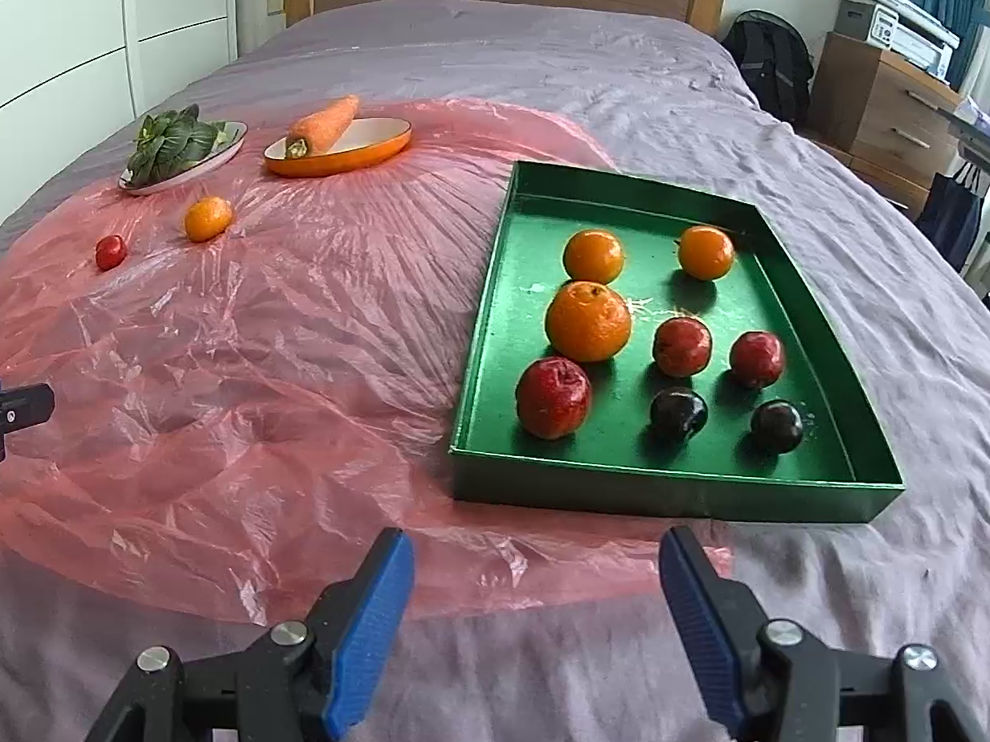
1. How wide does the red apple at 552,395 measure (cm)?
3.3 cm
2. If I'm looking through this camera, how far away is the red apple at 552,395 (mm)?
213 mm
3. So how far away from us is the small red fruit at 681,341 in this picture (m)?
0.253 m
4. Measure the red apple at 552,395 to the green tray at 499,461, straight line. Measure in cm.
4.2 cm
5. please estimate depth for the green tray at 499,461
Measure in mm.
187 mm
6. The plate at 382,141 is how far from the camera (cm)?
43.9 cm
